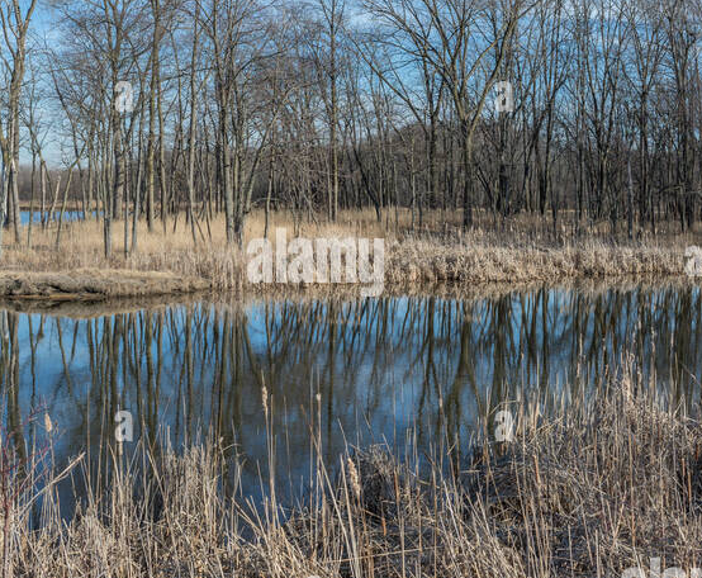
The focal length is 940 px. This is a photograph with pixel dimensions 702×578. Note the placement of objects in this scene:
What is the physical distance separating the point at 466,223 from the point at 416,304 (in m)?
17.5

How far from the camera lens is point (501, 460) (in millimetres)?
9056

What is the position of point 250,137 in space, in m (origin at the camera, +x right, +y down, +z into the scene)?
(-4.39, -6.52, 40.68)

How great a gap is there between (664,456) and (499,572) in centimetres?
285

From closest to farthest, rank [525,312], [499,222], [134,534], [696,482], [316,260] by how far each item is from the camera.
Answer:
[134,534]
[696,482]
[525,312]
[316,260]
[499,222]

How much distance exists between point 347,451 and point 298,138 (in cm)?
2985

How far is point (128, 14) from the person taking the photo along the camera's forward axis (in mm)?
28714

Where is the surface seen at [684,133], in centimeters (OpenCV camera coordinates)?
(1482, -688, 4272)

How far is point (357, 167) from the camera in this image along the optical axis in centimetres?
5817

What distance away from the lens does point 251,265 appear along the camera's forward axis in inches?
968

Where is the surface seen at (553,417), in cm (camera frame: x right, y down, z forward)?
(205, 132, 962)

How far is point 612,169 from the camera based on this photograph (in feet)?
156

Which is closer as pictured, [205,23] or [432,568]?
[432,568]

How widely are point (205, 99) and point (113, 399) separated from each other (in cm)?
2465

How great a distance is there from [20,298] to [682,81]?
33.0 meters

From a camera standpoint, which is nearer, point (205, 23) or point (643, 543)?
point (643, 543)

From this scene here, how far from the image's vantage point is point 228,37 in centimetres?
3146

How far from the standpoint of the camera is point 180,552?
5.78 m

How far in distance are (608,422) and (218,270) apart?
55.1ft

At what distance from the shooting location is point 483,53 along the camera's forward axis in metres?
42.7

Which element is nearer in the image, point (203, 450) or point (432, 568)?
point (432, 568)

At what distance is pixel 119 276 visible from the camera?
22.7 metres

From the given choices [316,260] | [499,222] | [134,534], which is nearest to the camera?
[134,534]
